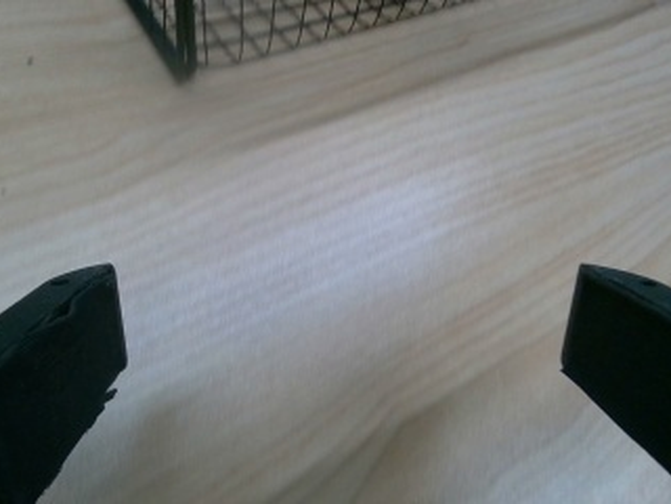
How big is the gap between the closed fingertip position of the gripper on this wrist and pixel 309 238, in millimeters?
30

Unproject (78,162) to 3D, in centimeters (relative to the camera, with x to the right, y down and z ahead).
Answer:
(-8.1, -2.8, 13.7)

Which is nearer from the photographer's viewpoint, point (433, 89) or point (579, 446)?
point (579, 446)

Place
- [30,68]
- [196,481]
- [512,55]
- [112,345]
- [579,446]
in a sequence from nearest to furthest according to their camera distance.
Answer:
1. [112,345]
2. [196,481]
3. [579,446]
4. [30,68]
5. [512,55]

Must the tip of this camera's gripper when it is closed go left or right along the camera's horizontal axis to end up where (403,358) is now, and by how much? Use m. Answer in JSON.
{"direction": "right", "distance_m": 0.018}

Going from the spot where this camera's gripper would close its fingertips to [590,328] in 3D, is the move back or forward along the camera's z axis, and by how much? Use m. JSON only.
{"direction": "back", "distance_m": 0.031}

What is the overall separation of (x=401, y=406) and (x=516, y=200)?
0.09 meters

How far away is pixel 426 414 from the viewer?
0.394 ft

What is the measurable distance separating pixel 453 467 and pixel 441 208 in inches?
3.13

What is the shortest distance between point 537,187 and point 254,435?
0.425 ft

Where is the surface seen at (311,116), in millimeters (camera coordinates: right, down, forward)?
(-9, -50, 167)

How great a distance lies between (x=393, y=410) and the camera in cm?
11.9

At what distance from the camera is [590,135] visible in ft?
0.63

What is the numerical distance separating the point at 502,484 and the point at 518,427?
0.02 m

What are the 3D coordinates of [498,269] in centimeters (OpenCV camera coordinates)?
(5.1, 0.6, 14.8)

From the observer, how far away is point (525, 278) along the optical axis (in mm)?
148

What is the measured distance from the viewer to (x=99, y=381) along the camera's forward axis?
0.07m

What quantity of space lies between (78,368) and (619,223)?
0.17 m

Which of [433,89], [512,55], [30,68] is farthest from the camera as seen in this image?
[512,55]

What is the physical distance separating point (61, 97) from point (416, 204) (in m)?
0.13

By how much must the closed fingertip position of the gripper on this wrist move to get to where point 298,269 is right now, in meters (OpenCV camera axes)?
(-0.011, -0.002, 0.020)

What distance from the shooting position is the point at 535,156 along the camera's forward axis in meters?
0.18

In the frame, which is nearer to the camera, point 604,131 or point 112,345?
point 112,345

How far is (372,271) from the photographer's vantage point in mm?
138

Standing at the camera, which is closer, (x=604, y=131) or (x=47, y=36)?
(x=47, y=36)

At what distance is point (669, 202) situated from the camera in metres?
0.18

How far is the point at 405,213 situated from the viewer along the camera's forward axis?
0.15 meters
